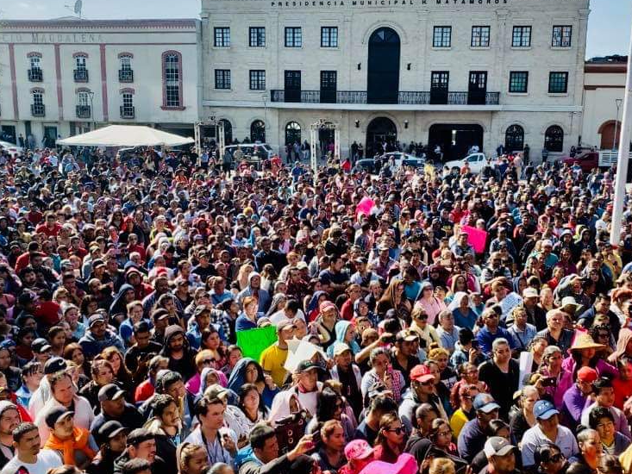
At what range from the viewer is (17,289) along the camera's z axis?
8.70 meters

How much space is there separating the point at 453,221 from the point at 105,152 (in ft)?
78.1

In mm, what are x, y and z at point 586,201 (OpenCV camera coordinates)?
(6363, -842, 15315)

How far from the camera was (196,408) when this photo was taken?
5.00 meters

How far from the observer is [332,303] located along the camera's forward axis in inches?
303

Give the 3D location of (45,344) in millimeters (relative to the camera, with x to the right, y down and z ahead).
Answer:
(-2607, 1036, 6522)

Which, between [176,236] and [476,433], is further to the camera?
[176,236]

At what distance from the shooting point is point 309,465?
4210 millimetres

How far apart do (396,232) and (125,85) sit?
33316mm

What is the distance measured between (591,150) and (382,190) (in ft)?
68.5

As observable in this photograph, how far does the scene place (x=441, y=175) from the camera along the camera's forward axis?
24759mm

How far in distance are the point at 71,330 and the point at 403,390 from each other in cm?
375

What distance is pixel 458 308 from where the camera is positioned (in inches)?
301

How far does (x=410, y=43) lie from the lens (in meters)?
37.5

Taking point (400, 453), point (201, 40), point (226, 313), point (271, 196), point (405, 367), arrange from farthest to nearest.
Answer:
point (201, 40) > point (271, 196) > point (226, 313) > point (405, 367) > point (400, 453)

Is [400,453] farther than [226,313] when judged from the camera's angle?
No

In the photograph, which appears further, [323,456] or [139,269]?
[139,269]

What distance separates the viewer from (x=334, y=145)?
3897cm

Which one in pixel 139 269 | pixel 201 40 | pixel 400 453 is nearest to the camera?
pixel 400 453

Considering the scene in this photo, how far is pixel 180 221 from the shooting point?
1281cm

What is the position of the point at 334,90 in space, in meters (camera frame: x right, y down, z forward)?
(1.08, -8.67, 39.19)

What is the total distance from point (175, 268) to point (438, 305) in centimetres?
410

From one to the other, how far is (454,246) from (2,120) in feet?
137
